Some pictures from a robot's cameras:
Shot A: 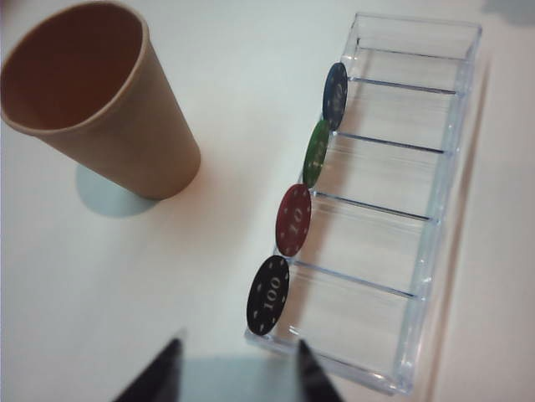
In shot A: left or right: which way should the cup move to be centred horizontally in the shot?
right
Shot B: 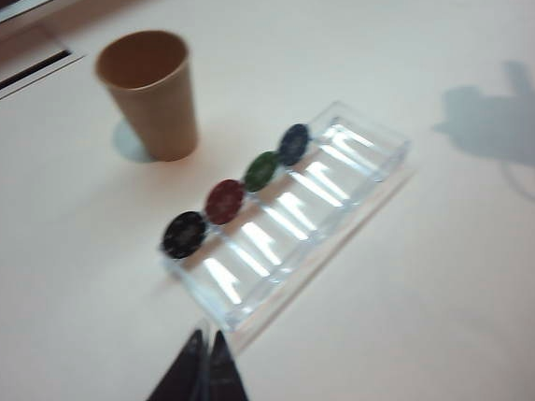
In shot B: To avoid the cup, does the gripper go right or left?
right
